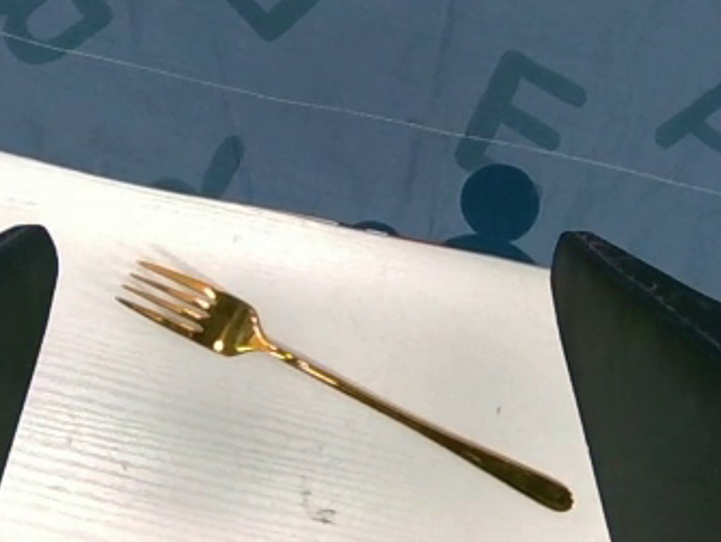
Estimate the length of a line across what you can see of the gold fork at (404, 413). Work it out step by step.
Physical size ≈ 21.0 cm
Endpoints: (131, 277), (571, 497)
Apparent size = sqrt((571 - 131)^2 + (497 - 277)^2) = 492 px
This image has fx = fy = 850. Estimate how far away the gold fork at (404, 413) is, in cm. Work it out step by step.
Distance = focal length * physical size / apparent size = 850 * 21.0 / 492 = 36.3 cm
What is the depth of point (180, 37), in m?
0.355
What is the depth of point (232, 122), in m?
0.354
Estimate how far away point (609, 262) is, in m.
0.122
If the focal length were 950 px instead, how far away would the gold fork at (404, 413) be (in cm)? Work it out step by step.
Distance = focal length * physical size / apparent size = 950 * 21.0 / 492 = 40.5 cm
